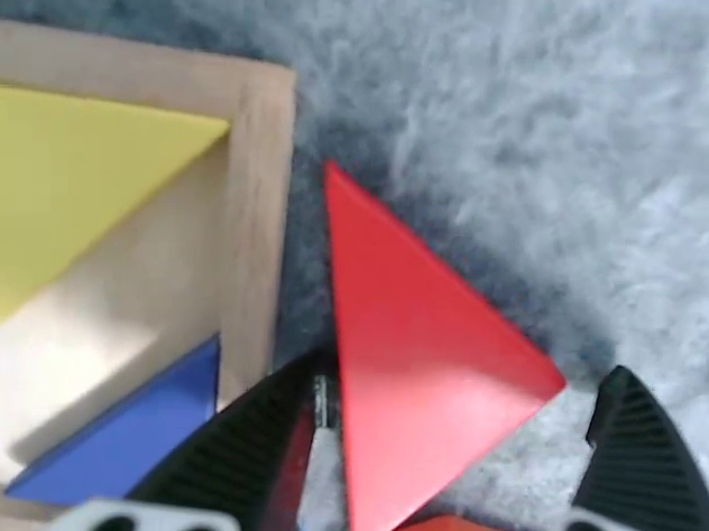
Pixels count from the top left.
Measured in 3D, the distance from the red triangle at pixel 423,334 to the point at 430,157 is 35mm.
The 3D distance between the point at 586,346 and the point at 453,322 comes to 35mm.
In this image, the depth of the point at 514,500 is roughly 128mm.
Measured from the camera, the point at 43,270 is 103mm away.
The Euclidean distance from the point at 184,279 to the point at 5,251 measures 33mm.
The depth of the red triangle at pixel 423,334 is 102mm.
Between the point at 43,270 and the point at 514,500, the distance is 121mm.
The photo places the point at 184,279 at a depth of 109mm.
